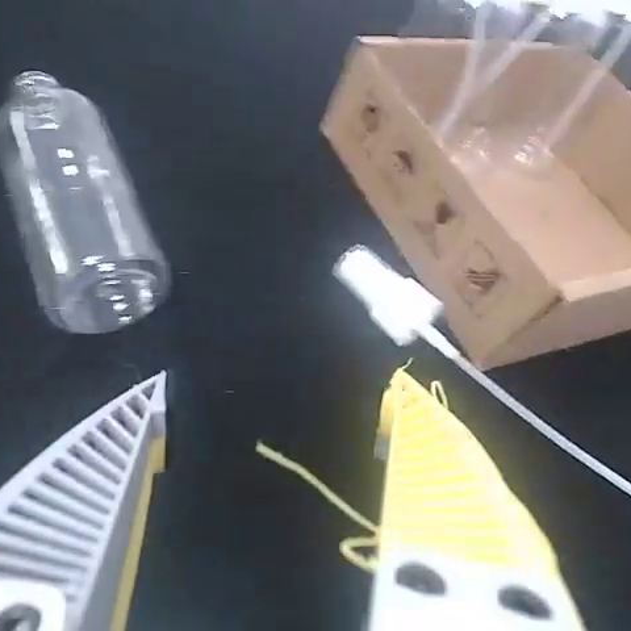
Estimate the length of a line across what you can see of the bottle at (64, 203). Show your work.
True size ≈ 4.3 cm
Edges: (18, 224), (127, 176)
Size in the image = √((127 - 18)² + (224 - 176)²) = 119 px
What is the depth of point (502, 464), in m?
0.221
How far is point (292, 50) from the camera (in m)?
0.365
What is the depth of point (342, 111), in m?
0.299
